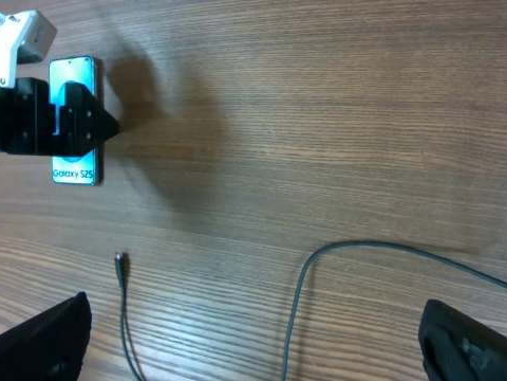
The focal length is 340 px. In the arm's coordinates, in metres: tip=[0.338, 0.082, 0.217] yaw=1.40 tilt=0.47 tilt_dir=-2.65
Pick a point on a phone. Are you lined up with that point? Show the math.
Phone: at (76, 170)
Where the gripper would land: (332, 214)
Error right in the image ≈ -0.292 m
Error up in the image ≈ 0.038 m
Image right, in the arm's axes = (cos(yaw), sin(yaw)) = (cos(1.40), sin(1.40)) = (0.170, 0.985)
Image up, in the arm's axes = (-sin(yaw), cos(yaw)) = (-0.985, 0.170)
Move = error right · image right + error up · image up = -0.292 · (0.170, 0.985) + 0.038 · (-0.985, 0.170) = (-0.087, -0.281) m
Goal = tip + move = (0.338, 0.082) + (-0.087, -0.281) = (0.251, -0.199) m
Distance to move = √((-0.087)² + (-0.281)²) = 0.294 m
Lined up (within 0.02 m)? 0.294 ≥ 0.02, so no
